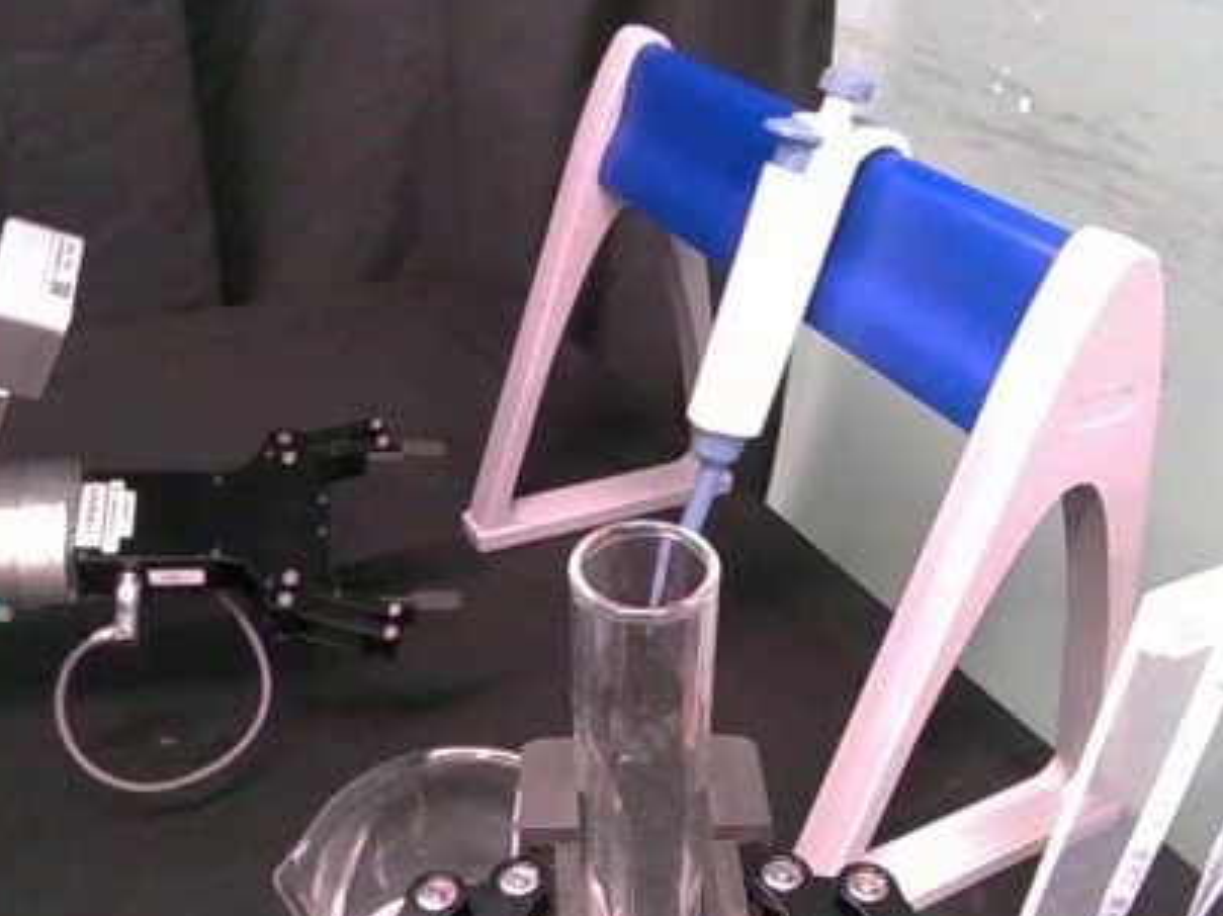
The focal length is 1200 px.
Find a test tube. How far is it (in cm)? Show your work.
Pixel: (638, 738)
Endpoints: (575, 770), (705, 770)
Apparent size = 705 - 575 = 130 px
Actual size ≈ 1.5 cm
Distance = focal length · actual size / apparent size = 1200 · 1.5 / 130 = 13.8 cm
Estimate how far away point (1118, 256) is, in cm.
33.8
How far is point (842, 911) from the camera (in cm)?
13.5
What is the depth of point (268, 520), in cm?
47.9
